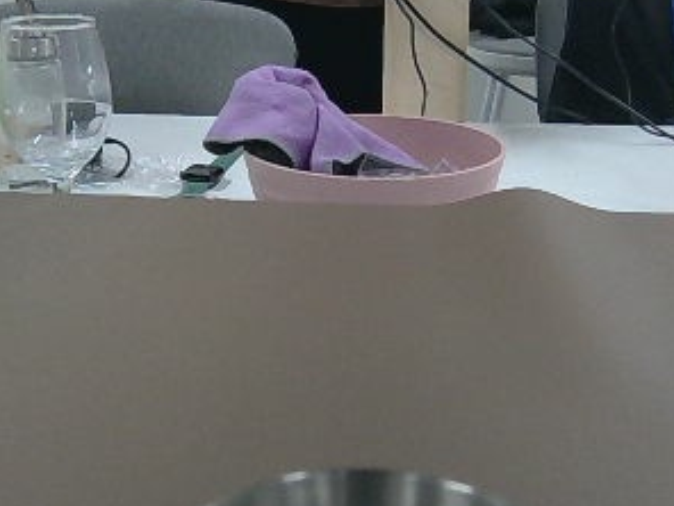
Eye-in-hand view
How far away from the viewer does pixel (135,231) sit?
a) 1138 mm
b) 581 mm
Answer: b
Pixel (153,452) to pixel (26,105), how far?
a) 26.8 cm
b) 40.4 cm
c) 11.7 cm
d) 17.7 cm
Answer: b
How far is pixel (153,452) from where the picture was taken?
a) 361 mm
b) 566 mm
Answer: a
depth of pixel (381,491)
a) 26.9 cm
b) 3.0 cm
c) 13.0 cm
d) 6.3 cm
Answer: c
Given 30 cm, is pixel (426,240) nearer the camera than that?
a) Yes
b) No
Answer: b
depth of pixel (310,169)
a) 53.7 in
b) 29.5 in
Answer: b
